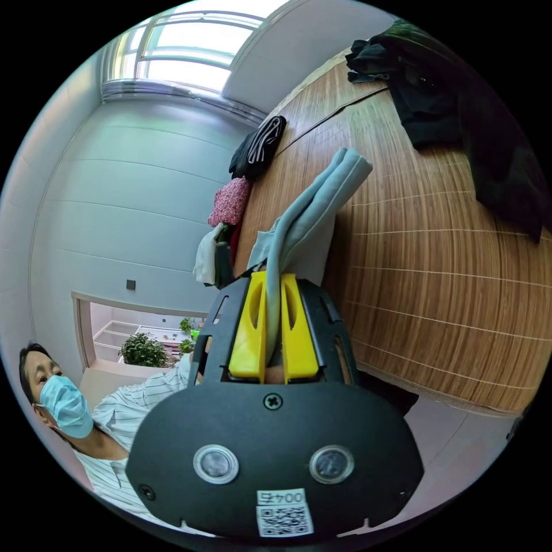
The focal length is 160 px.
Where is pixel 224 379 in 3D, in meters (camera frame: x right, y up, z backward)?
(-0.022, -0.042, -0.058)

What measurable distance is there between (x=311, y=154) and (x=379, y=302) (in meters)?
0.494

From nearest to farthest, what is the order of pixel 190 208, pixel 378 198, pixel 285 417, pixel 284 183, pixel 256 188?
pixel 285 417
pixel 378 198
pixel 284 183
pixel 256 188
pixel 190 208

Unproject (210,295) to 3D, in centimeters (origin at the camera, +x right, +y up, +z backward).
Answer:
(-71.9, -16.6, -164.8)

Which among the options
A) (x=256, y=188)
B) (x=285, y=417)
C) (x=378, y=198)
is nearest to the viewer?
(x=285, y=417)

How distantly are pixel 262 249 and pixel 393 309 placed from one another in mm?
430

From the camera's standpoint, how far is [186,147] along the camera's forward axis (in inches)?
50.81

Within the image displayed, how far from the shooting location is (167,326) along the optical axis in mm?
3713

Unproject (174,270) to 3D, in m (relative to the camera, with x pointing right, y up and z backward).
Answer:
(-1.031, 0.095, -1.428)

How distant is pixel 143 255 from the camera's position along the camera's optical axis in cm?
124.4

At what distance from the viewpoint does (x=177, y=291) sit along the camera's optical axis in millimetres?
1460

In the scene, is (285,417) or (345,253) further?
(345,253)

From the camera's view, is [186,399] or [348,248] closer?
[186,399]

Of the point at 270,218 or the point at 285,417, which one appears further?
the point at 270,218

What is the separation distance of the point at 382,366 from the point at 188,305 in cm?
172.7

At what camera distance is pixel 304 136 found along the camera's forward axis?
1.557 ft

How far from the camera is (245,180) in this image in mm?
847

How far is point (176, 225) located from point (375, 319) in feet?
5.808

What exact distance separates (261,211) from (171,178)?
1.435 m

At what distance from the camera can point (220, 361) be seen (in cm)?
6.1

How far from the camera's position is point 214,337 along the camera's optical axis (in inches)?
2.79

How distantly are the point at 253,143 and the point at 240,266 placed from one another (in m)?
0.629

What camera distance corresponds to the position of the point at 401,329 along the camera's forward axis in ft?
0.622
